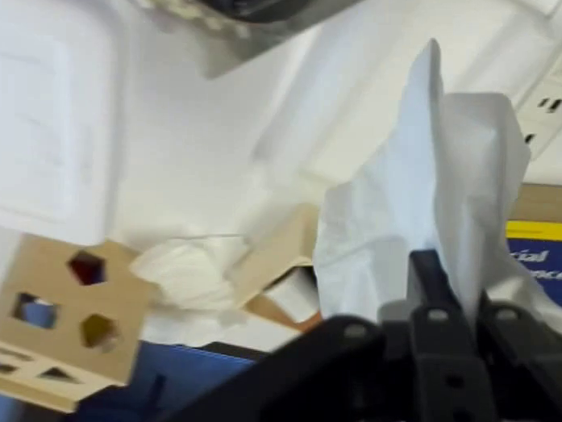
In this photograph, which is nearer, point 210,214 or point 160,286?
point 210,214

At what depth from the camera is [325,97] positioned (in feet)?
1.41

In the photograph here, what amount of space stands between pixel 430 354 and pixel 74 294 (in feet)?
1.77

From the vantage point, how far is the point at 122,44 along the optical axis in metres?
0.29

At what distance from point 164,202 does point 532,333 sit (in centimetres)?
49.3

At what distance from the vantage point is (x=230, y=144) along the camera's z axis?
502 mm

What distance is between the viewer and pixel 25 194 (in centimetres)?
38.0

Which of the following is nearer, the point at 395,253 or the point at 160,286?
the point at 395,253

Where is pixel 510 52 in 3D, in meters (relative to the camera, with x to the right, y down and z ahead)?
(0.153, -0.106, 0.384)

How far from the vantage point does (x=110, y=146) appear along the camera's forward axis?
0.33m

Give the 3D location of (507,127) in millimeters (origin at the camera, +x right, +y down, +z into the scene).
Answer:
(63, -23, 160)

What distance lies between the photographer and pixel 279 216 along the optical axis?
0.56 m

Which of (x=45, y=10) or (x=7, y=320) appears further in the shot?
(x=7, y=320)

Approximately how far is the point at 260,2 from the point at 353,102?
0.19 metres

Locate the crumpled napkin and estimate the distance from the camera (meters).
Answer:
(413, 190), 0.166 meters

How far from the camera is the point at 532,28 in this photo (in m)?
0.37

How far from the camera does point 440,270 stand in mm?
149
